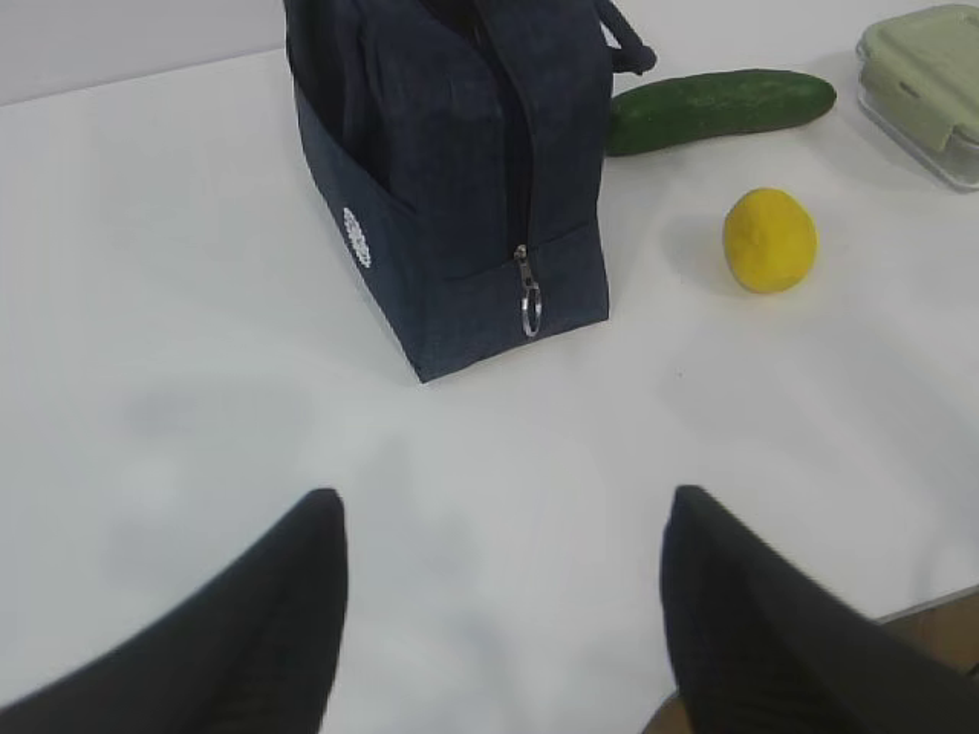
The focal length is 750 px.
the lemon seen at column 770, row 233 lateral offset from jaws = 154 millimetres to the right
the bag seen at column 453, row 115 distance along gripper axis = 202 millimetres
the bag seen at column 453, row 115 left/right of gripper = Left
fingertip plane to the lemon seen at column 770, row 233 = 322 millimetres
sideways move to the small round white logo seen at column 355, row 236 = 74 millimetres to the left
in-hand camera vertical offset from the gripper axis to the bag seen at column 453, row 115 = 50 millimetres up
forward gap from the fingertips along the tool axis to the small round white logo seen at column 355, row 236 = 286 millimetres
